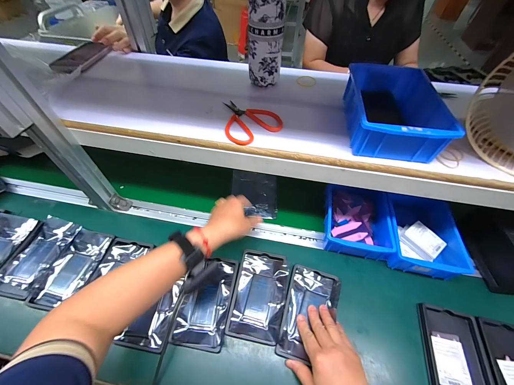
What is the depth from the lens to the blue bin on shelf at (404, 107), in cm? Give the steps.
Opposite edges: (347, 129), (464, 129)
Actual span across the line of sight ≈ 19.9 cm
Apparent span = 464 - 347 = 117 px
Focal length ≈ 230 px
Depth = focal length × actual span / apparent span = 230 × 19.9 / 117 = 39.1 cm
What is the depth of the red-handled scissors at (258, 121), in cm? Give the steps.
Opposite edges: (223, 104), (281, 120)
Actual span across the line of sight ≈ 10.8 cm
Apparent span = √((281 - 223)² + (120 - 104)²) = 60 px
Depth = focal length × actual span / apparent span = 230 × 10.8 / 60 = 41.4 cm
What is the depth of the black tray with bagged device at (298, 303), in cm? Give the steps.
Opposite edges: (318, 270), (299, 360)
Actual span across the line of sight ≈ 16.9 cm
Apparent span = √((318 - 299)² + (360 - 270)²) = 92 px
Depth = focal length × actual span / apparent span = 230 × 16.9 / 92 = 42.2 cm
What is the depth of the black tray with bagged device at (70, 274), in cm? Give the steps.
Opposite edges: (103, 233), (38, 308)
Actual span across the line of sight ≈ 20.3 cm
Apparent span = √((103 - 38)² + (308 - 233)²) = 99 px
Depth = focal length × actual span / apparent span = 230 × 20.3 / 99 = 47.2 cm
